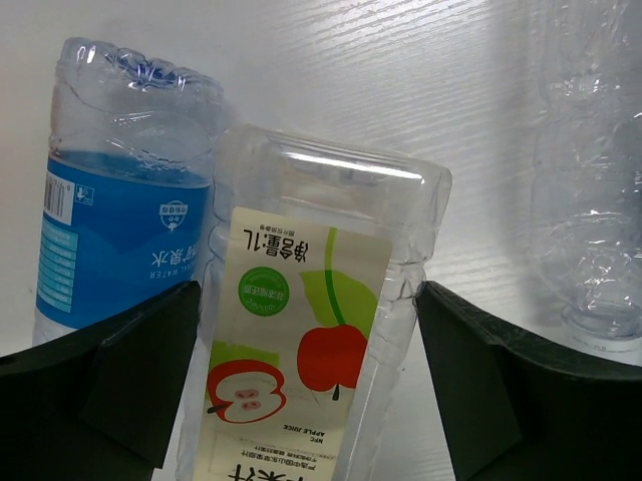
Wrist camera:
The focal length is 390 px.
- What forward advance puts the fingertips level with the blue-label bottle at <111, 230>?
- 15 millimetres ahead.
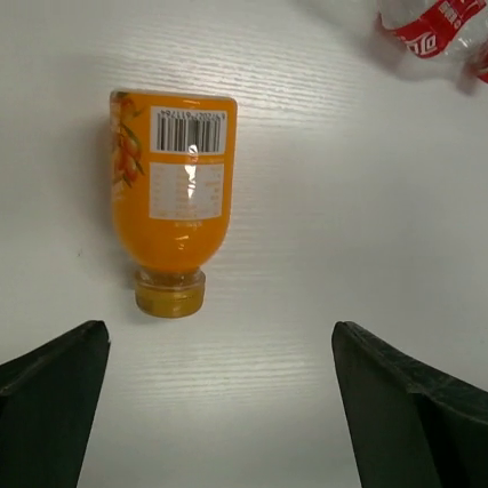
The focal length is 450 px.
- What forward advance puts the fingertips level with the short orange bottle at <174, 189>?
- 82 millimetres ahead.
